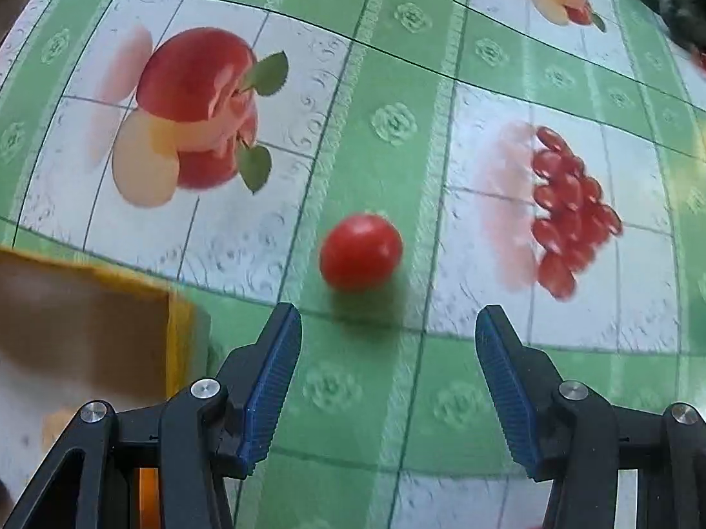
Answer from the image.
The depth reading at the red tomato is 0.143 metres.
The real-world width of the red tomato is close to 0.031 metres.
